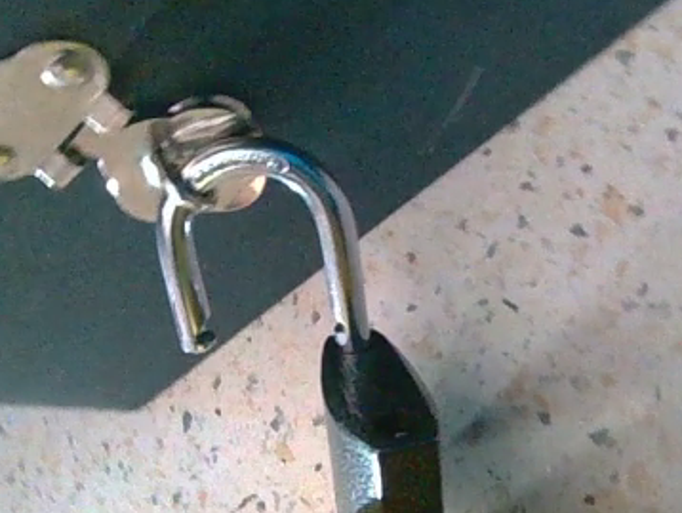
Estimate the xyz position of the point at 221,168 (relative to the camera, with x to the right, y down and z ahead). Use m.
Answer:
(-0.014, -0.011, 0.093)

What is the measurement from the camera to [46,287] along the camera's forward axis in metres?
0.115

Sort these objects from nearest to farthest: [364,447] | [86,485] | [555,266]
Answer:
1. [364,447]
2. [555,266]
3. [86,485]

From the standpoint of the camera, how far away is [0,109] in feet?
0.267

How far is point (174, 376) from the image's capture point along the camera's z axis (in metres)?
0.160

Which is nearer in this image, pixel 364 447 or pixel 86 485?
pixel 364 447

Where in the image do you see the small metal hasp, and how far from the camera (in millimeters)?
[42, 113], 83 millimeters

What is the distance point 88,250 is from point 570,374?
0.236 ft

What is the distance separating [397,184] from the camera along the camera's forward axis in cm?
12.4

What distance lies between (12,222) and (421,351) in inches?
2.49

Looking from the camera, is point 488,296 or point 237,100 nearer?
point 237,100

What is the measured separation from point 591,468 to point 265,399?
6.7 centimetres

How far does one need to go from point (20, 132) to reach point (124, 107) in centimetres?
1.1

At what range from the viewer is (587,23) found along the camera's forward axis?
0.105 m

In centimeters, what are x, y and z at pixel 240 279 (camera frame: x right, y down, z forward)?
(-1.8, 0.4, 13.6)

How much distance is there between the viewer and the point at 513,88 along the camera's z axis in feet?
0.368

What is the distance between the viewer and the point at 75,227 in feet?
0.348

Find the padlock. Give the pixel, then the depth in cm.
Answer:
[381,437], 8.8 cm

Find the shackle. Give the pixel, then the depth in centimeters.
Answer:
(340, 237), 9.6 centimeters

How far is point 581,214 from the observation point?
0.354ft
